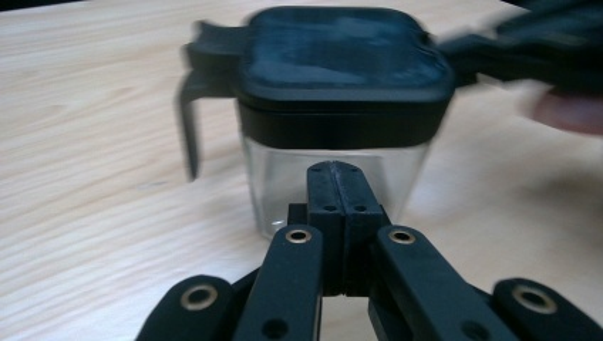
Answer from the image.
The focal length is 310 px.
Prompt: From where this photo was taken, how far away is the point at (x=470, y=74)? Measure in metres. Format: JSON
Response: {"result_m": 0.138}

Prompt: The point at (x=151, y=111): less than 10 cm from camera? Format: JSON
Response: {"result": false}

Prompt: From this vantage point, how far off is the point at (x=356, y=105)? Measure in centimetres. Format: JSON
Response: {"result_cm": 10.1}

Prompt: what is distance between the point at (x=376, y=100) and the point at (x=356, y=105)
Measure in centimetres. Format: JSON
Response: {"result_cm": 0.7}

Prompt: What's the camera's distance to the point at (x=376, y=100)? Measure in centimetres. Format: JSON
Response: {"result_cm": 10.0}

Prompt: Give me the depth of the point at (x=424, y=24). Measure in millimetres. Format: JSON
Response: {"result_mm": 347}

